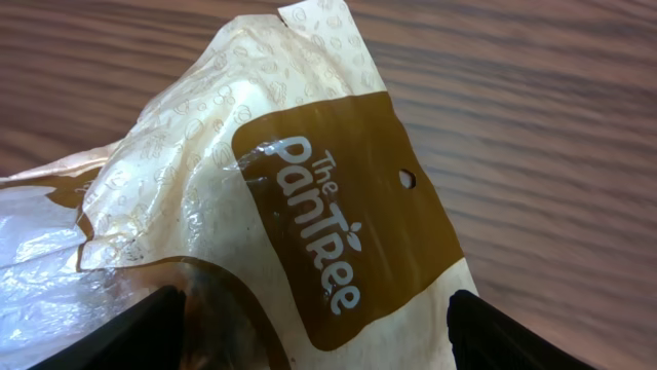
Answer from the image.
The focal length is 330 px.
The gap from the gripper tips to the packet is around 0.035 m.
